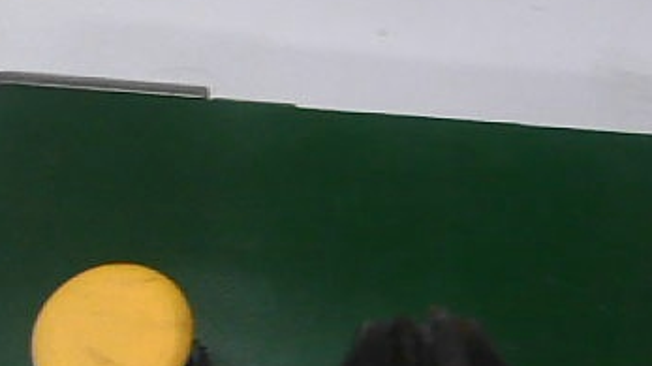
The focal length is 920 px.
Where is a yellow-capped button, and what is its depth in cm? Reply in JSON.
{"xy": [111, 338], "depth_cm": 24.9}
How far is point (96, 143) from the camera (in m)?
0.330
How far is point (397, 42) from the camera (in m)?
0.448
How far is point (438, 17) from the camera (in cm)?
45.8
